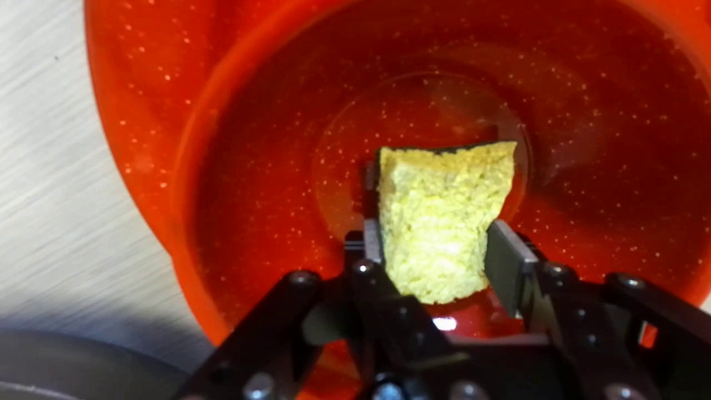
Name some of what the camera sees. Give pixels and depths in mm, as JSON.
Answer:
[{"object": "red bowl", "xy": [260, 166], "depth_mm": 143}, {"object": "sponge", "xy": [447, 206], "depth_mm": 150}]

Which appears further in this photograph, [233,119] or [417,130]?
[417,130]

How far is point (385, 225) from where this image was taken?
6.11 inches

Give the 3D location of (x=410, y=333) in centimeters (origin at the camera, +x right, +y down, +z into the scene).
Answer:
(1.3, 3.0, 9.2)

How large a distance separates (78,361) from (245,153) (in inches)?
4.95

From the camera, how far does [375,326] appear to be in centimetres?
9.8

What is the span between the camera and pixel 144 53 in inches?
5.12

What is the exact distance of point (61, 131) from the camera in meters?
0.160

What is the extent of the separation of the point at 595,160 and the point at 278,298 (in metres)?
0.125

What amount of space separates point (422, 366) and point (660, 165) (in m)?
0.113

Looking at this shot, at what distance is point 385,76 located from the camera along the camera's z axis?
0.148 m

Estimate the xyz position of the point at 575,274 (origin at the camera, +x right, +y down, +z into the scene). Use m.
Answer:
(0.067, 0.023, 0.124)

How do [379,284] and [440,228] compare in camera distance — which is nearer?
[379,284]

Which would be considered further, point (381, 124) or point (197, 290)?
point (381, 124)

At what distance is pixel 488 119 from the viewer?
6.28 inches

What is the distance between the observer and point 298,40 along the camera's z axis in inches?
4.20

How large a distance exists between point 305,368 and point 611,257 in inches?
4.84

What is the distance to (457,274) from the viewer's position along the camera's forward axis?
16.1 cm
